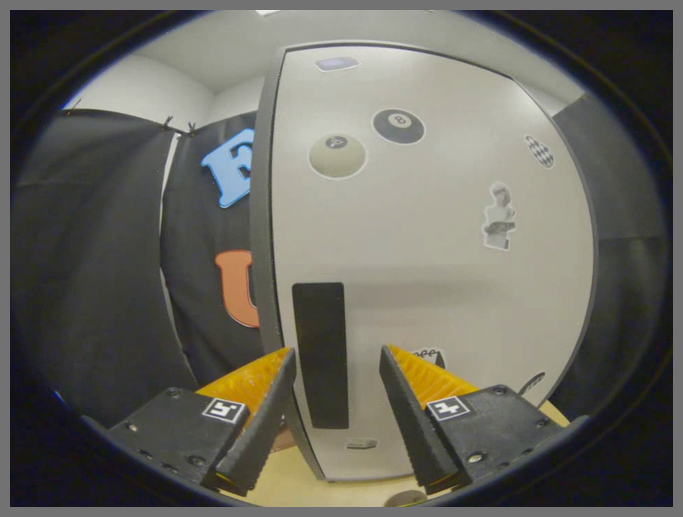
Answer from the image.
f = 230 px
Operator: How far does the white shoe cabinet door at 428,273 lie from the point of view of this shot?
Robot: 6.2 in
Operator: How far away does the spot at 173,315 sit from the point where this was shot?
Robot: 33.0 in
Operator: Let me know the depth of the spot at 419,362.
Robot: 4.4 in
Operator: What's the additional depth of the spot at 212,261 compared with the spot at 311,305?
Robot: 26.7 in
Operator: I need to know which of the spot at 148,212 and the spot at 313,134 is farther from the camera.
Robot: the spot at 148,212
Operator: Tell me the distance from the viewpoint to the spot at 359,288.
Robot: 6.2 in
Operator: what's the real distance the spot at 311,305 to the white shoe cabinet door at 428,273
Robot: 3.5 in
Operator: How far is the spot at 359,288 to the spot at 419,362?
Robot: 2.9 in
